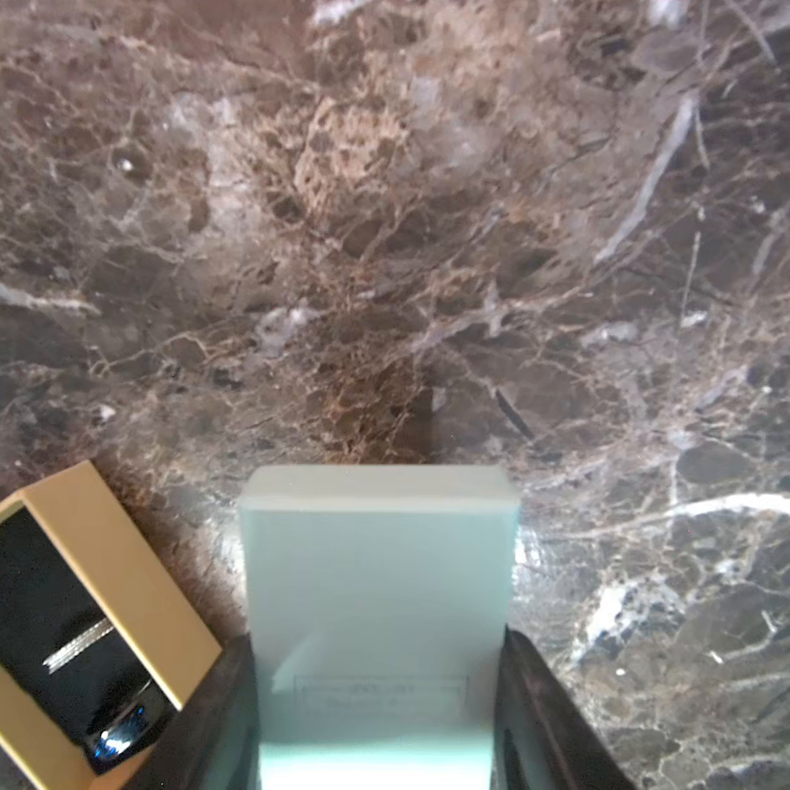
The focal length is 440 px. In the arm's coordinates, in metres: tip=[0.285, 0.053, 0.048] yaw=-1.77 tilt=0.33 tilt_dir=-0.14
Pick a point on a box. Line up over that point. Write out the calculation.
Box: pixel (126, 548)
Going straight down, the gripper lands at: (372, 659)
Gap right in the image: about -0.069 m
Gap up in the image: about 0.009 m
Image right, in the arm's axes = (cos(yaw), sin(yaw)) = (cos(-1.77), sin(-1.77)) = (-0.198, -0.980)
Image up, in the arm's axes = (-sin(yaw), cos(yaw)) = (0.980, -0.198)
Move = gap right * image right + gap up * image up = -0.069 * (-0.198, -0.980) + 0.009 * (0.980, -0.198) = (0.022, 0.066) m
Target = tip + move = (0.285, 0.053) + (0.022, 0.066) = (0.307, 0.119) m
Length of the move = sqrt(0.022^2 + 0.066^2) = 0.070 m
Lined up to begin with (within 0.02 m)? 0.070 >= 0.02, so no
